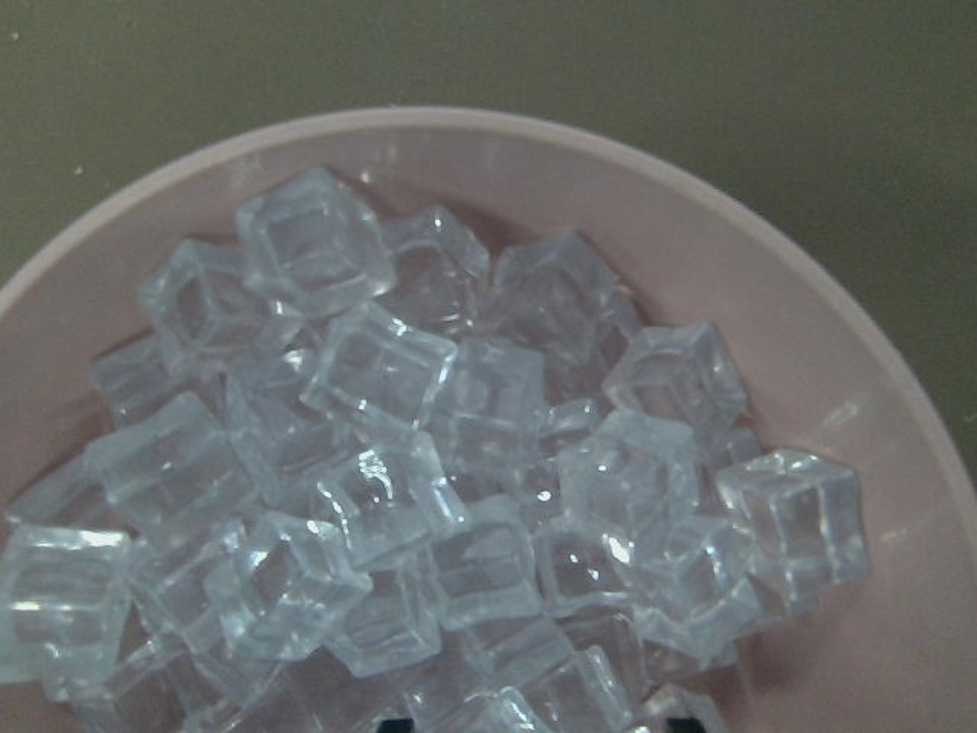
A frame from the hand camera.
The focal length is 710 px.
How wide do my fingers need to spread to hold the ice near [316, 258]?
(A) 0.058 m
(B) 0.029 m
B
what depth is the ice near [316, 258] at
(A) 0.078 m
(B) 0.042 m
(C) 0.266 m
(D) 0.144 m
D
